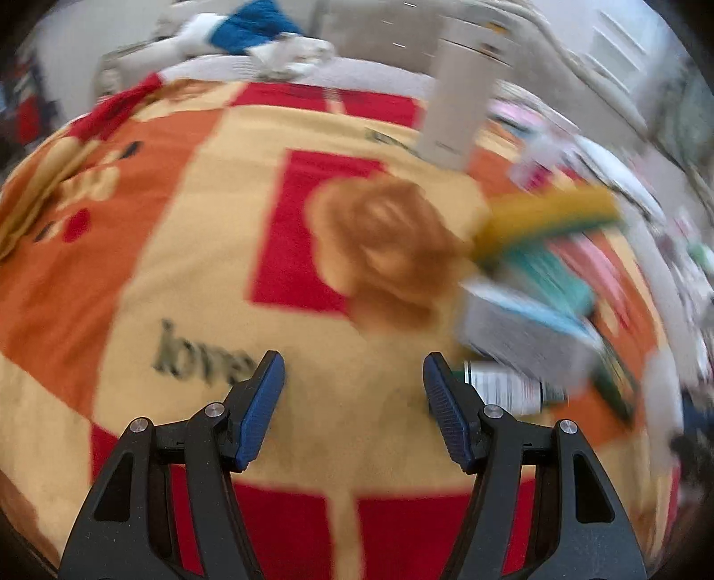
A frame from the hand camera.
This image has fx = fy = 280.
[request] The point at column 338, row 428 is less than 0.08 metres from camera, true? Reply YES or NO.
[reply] NO
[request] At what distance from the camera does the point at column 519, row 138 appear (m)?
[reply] 0.373 metres
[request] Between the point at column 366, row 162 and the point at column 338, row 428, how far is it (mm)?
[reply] 204 millimetres
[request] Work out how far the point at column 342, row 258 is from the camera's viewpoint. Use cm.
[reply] 15.9 centimetres
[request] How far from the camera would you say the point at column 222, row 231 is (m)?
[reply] 0.155 metres
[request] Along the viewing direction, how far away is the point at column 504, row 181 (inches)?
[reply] 10.0 inches
